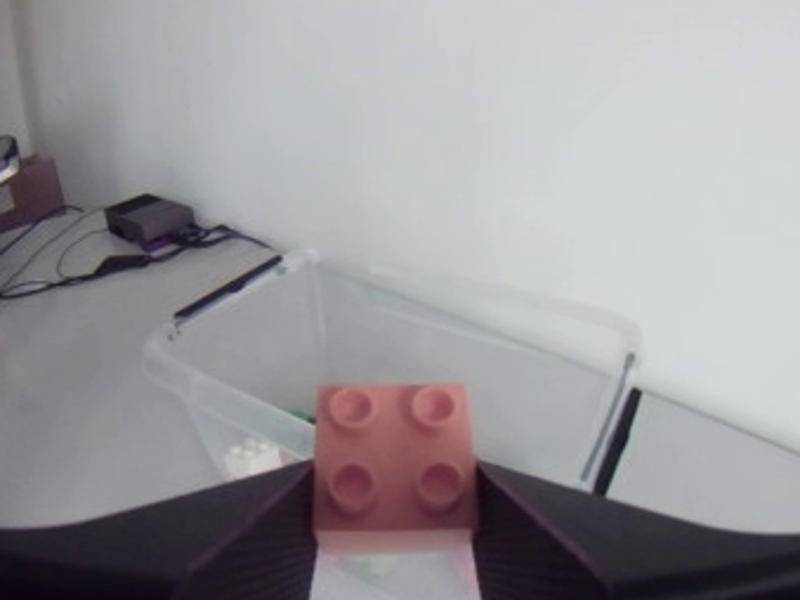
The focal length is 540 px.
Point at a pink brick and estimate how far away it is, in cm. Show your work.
Location: (395, 464)
Endpoints: (315, 460), (473, 455)
Size in pixels = sqrt((473 - 315)**2 + (460 - 455)**2) = 158 px
Physical size ~ 3.2 cm
Distance from the camera = focal length * physical size / size in pixels = 540 * 3.2 / 158 = 10.9 cm
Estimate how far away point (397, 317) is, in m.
0.420
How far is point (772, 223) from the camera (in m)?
0.393
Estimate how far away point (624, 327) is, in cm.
32.6
